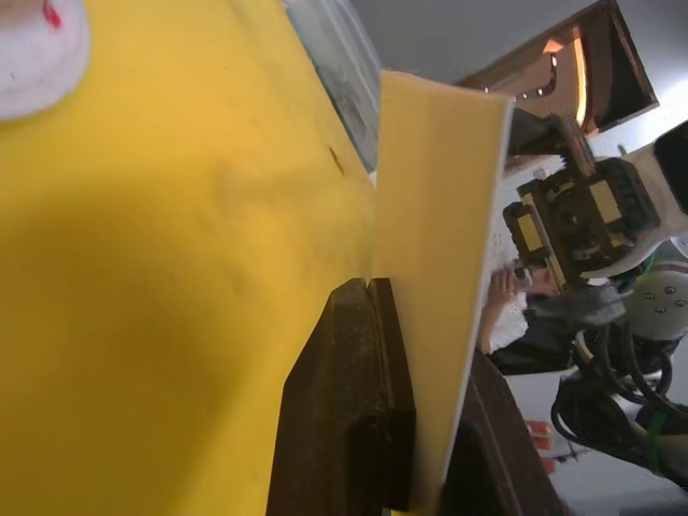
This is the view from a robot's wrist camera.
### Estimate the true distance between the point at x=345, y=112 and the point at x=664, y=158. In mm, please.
310 millimetres

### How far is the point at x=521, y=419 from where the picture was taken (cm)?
6 centimetres

